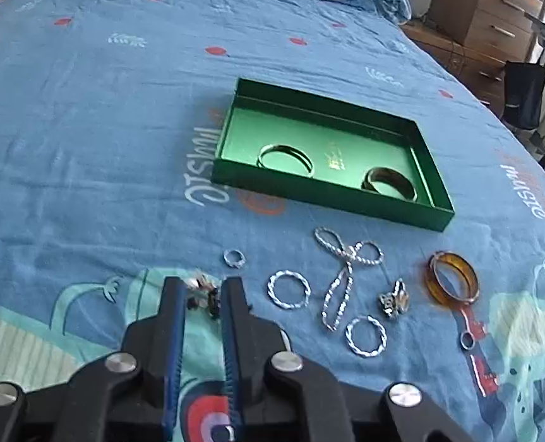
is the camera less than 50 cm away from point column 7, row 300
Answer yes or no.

yes

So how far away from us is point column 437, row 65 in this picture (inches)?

That's 43.4 in.

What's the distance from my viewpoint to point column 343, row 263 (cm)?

I'd estimate 39.6 cm.

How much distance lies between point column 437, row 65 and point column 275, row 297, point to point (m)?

Roughly 1.078 m in a straight line.

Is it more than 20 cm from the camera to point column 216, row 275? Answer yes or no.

yes

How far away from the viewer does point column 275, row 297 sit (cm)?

35.4 cm.

